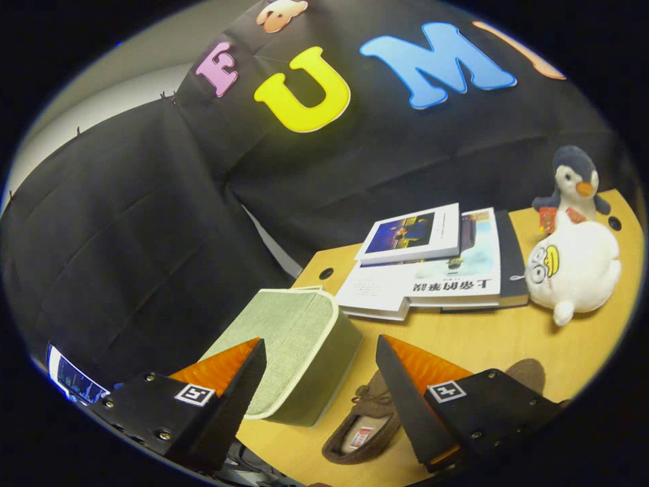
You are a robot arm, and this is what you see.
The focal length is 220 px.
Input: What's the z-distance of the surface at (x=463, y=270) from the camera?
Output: 30.8 cm.
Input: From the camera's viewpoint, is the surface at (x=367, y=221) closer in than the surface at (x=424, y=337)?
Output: No.
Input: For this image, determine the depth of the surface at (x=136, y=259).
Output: 65.5 cm.
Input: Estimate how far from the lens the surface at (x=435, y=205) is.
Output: 61.6 cm.
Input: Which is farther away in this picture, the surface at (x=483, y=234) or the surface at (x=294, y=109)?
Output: The surface at (x=294, y=109).
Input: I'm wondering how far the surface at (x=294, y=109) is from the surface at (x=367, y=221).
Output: 51.9 cm.
